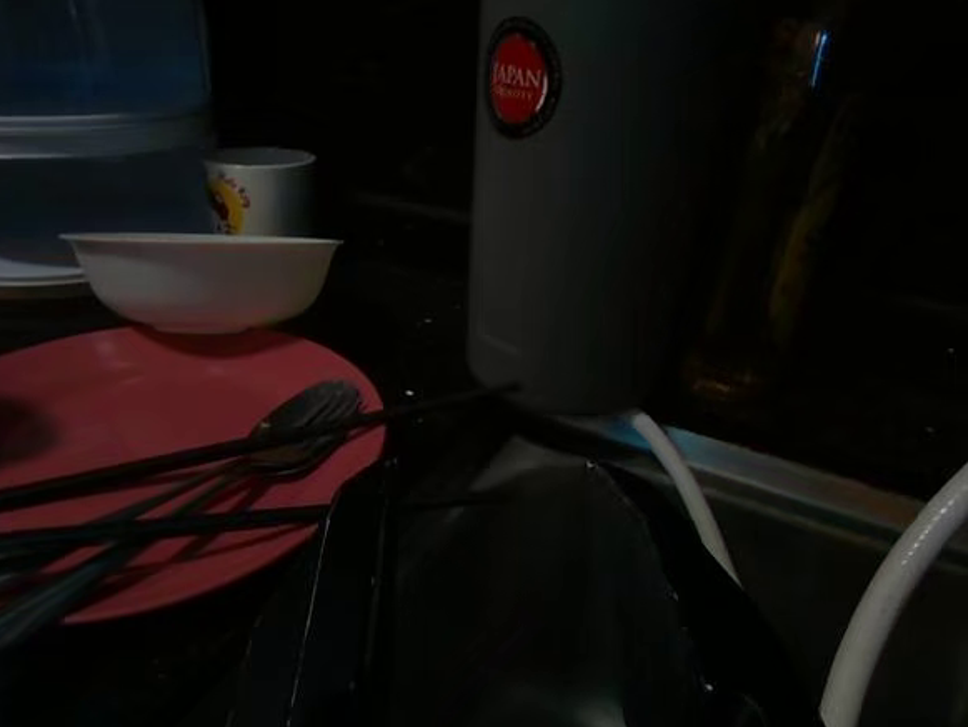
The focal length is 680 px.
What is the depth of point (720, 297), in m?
0.346
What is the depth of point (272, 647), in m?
0.069
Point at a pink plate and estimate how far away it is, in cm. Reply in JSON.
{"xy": [95, 399], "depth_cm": 33.9}
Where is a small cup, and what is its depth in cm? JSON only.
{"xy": [259, 185], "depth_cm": 48.2}
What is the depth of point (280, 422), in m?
0.305
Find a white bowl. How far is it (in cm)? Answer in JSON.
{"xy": [174, 282], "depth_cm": 34.9}
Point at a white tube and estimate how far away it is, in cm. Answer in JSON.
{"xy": [925, 537], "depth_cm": 20.9}
